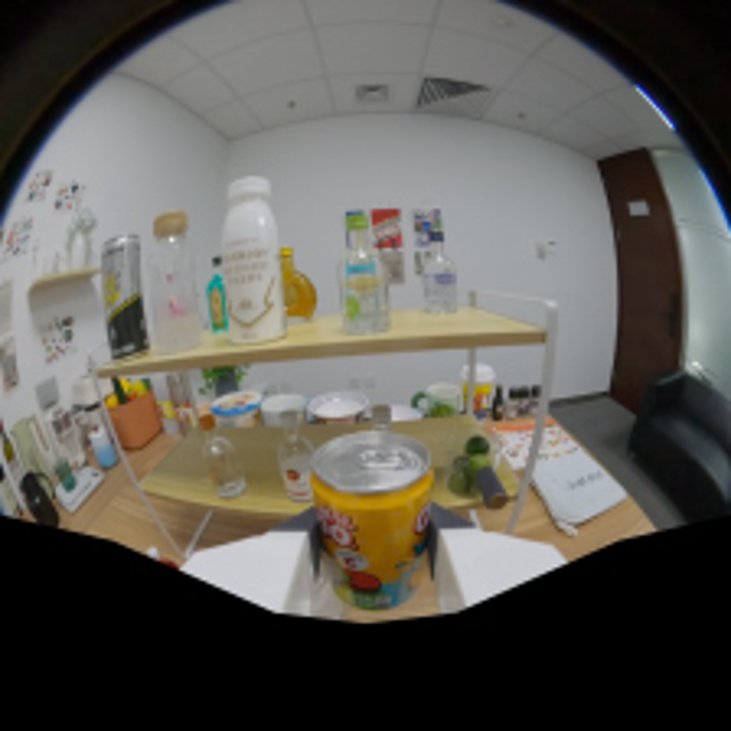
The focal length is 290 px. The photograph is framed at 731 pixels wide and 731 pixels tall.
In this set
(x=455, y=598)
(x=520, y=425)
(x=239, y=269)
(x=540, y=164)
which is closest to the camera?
(x=455, y=598)

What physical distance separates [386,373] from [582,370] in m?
1.903

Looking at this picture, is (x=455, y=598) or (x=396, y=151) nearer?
(x=455, y=598)

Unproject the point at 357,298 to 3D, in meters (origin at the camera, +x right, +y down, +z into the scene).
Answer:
(-0.006, -0.052, 0.211)

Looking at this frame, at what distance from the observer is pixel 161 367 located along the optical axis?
21.1 centimetres

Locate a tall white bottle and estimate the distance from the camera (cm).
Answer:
(249, 262), 20.1 cm

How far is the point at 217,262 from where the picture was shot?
0.315 m

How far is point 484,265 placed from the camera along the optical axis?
190.6 cm

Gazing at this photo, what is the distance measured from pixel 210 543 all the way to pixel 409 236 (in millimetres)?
2023

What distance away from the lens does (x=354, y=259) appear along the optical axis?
0.686 ft

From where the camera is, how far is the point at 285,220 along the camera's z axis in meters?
1.828

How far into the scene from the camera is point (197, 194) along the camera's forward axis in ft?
4.559

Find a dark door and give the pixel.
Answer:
(634, 262)

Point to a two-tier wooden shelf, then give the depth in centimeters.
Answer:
(425, 337), 20.3 centimeters

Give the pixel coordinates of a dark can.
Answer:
(122, 298)

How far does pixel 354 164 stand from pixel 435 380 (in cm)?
176.8

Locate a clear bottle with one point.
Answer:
[174,285]

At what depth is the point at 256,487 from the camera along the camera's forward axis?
0.966 feet

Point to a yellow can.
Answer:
(373, 520)

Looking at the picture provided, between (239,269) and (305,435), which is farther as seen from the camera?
(305,435)

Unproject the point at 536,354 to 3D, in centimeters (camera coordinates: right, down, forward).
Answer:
(144.5, -11.4, 210.2)

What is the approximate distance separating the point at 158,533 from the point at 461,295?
2.131 metres

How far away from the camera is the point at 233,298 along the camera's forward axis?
0.209m
